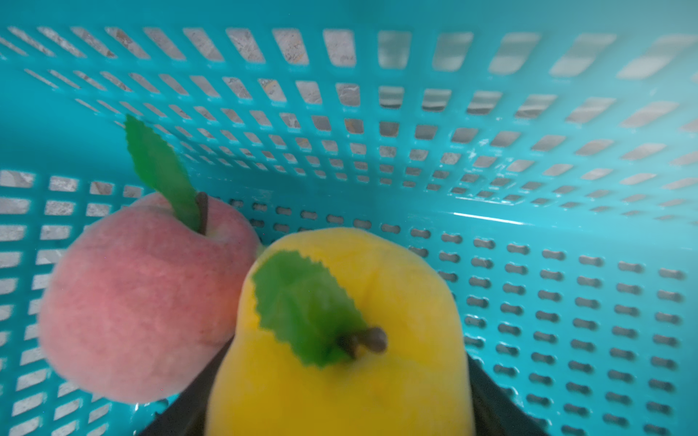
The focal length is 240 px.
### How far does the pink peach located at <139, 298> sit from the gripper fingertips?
It's 70 millimetres.

